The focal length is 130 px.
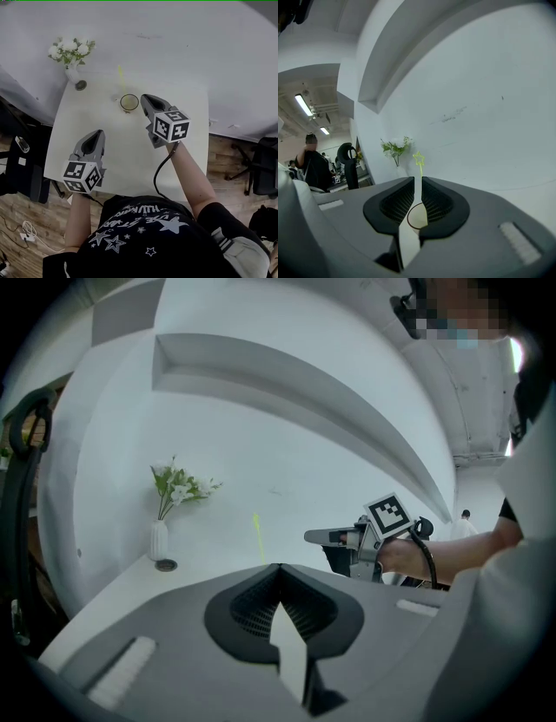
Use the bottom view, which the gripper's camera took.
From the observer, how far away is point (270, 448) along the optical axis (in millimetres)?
456

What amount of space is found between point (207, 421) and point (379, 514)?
1.763ft

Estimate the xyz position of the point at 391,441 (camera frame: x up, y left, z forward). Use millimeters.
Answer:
(333, -659, 581)

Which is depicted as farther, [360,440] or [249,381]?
[360,440]

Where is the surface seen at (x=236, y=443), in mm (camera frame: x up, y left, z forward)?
(188, 142, 418)

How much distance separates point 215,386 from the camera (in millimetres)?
374

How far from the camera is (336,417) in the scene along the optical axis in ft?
1.79

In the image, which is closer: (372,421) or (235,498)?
(235,498)

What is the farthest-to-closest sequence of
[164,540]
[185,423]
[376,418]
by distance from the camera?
[376,418], [185,423], [164,540]

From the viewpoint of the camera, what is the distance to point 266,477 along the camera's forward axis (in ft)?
1.50

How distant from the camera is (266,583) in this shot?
0.08m

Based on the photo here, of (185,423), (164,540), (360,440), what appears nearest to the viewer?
(164,540)

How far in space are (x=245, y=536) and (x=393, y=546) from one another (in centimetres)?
41.2

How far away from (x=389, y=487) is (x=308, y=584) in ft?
3.16

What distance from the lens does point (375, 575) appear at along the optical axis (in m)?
0.17

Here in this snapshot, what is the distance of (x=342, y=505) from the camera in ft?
1.88

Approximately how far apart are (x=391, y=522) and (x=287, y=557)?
1.341 feet

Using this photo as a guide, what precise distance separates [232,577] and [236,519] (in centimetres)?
36.6

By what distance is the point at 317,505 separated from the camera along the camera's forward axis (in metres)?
0.53

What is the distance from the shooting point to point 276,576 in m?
0.09

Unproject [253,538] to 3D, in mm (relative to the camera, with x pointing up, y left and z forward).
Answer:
(-142, 89, 449)

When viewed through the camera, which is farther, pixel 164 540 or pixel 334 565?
pixel 164 540
